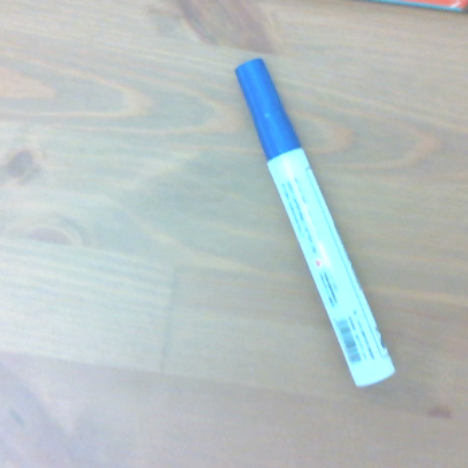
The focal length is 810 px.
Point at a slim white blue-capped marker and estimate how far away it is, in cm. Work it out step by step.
Position in the image: (315, 221)
Endpoints: (245, 62), (377, 383)
Apparent size = sqrt((377 - 245)^2 + (383 - 62)^2) = 347 px
Physical size ≈ 13.7 cm
Depth = focal length * physical size / apparent size = 810 * 13.7 / 347 = 32.0 cm
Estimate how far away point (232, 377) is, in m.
0.329
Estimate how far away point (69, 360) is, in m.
0.326
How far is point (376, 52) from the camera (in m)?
0.342
